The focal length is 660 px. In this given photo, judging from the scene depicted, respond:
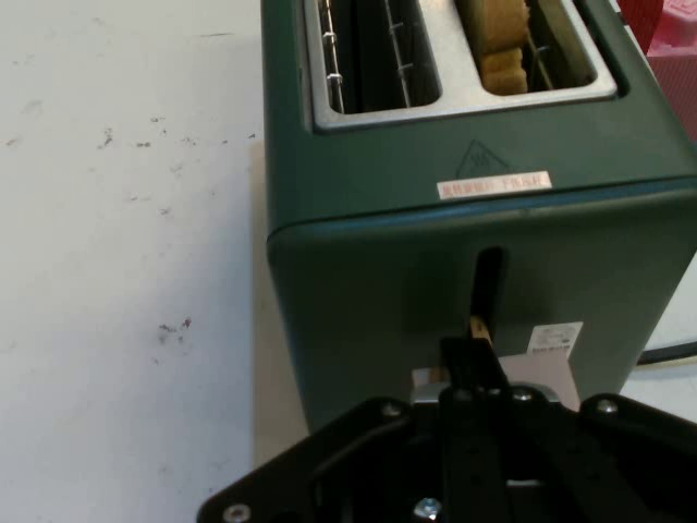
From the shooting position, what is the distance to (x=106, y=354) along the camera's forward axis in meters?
0.341

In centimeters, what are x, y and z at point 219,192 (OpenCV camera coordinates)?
(-7.9, -4.2, 40.4)

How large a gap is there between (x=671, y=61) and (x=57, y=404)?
2.769ft

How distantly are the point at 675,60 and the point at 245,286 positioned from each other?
745mm

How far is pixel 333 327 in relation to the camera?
198mm

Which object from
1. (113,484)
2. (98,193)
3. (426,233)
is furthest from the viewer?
(98,193)

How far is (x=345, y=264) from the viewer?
176 millimetres

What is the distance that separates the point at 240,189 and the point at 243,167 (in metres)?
0.018

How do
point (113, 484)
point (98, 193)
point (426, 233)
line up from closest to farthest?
point (426, 233) → point (113, 484) → point (98, 193)

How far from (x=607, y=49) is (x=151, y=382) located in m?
0.251

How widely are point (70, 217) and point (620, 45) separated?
1.048ft

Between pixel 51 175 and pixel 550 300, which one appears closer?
pixel 550 300

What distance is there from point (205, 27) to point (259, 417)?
32.2 cm

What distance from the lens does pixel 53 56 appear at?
494 mm

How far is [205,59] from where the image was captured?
1.578 feet

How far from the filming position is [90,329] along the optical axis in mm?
350

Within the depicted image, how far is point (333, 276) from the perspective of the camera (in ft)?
0.590

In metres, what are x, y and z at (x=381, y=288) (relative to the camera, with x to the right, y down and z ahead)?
(0.009, 0.008, 0.186)

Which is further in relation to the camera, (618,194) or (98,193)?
(98,193)

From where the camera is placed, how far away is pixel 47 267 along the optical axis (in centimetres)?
37.7

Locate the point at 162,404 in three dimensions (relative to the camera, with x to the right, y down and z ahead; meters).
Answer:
(-0.091, 0.070, 0.322)

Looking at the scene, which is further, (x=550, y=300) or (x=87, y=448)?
(x=87, y=448)

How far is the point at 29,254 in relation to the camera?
38.3cm
